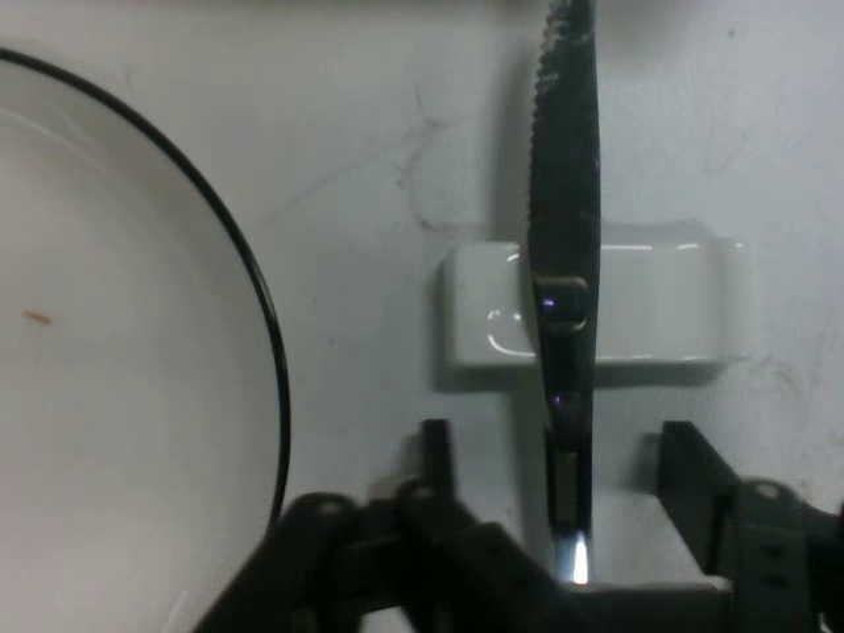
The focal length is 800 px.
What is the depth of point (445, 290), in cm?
18.8
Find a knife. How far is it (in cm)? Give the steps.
Location: (563, 227)
Opposite edges: (533, 291), (596, 291)
Size in the image = 596 - 533 = 63 px
True size ~ 1.4 cm
Distance = focal length * true size / size in the image = 800 * 1.4 / 63 = 17.8 cm
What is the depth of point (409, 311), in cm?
19.6
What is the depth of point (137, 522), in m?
0.189
